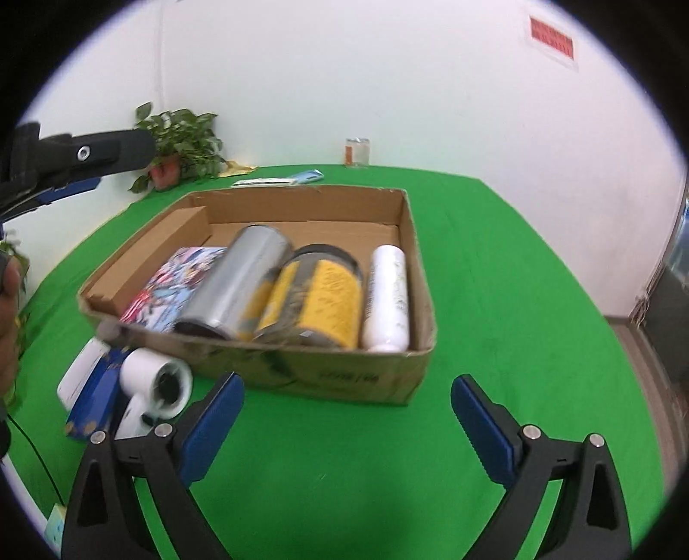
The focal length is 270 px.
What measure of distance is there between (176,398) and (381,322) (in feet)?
0.70

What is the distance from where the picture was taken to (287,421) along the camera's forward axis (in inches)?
8.74

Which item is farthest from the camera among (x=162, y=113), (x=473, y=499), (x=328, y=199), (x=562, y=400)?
(x=162, y=113)

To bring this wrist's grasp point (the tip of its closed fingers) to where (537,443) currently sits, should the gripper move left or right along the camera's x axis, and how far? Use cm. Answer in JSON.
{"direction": "right", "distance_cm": 5.9}

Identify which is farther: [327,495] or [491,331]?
[491,331]

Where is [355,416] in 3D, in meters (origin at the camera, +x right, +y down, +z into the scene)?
(0.009, 0.111, 0.227)

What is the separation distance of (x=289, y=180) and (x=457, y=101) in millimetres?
704

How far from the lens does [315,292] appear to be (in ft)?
0.74

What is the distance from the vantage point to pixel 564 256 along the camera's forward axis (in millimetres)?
1071

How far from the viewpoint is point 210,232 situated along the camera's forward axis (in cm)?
47.2

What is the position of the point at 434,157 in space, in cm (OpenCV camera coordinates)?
(34.3, -54.1, 87.9)

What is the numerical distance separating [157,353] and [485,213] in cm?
74.6

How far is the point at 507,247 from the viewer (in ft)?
1.55

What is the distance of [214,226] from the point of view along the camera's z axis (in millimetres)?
514

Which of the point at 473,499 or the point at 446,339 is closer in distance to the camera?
the point at 473,499

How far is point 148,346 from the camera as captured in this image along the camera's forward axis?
0.698ft

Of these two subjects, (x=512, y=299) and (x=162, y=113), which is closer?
(x=512, y=299)

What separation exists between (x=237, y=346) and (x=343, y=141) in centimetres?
92.3

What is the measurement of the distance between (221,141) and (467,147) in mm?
983

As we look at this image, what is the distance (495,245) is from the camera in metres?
0.47

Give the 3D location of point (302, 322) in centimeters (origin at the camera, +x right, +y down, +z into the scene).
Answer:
(-3.4, 2.0, 20.3)

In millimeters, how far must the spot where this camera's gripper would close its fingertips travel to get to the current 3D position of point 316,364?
74

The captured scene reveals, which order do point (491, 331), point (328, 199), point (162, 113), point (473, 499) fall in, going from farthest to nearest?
point (162, 113) > point (328, 199) > point (491, 331) > point (473, 499)

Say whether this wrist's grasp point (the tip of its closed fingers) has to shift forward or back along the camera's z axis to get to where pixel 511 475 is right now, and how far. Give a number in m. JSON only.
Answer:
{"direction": "back", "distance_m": 0.076}

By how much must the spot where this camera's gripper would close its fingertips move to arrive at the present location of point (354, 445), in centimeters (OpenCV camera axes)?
(0.6, 9.4, 7.7)

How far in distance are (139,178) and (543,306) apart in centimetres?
131.5

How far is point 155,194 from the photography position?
83.1 centimetres
